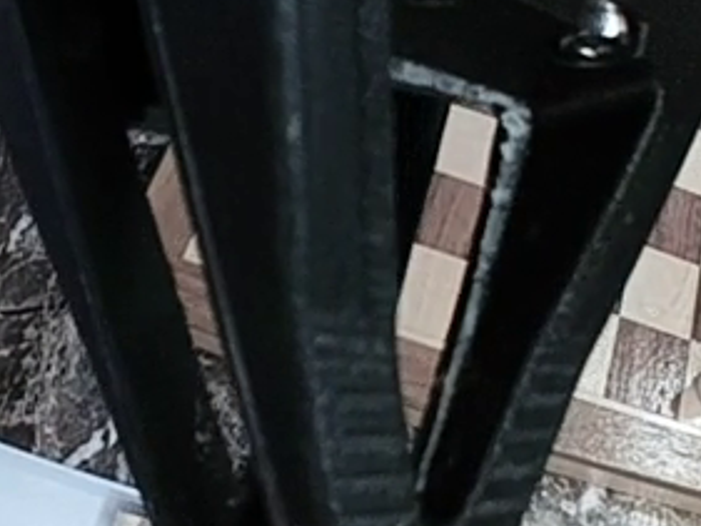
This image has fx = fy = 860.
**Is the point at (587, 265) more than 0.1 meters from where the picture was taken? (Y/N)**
N

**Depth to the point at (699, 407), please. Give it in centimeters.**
about 28.7 centimeters

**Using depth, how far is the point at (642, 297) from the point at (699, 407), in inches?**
about 1.8 inches

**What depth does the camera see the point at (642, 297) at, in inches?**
about 11.8 inches

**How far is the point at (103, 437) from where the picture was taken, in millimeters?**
about 283 millimeters

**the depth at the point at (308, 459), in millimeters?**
about 70 millimeters

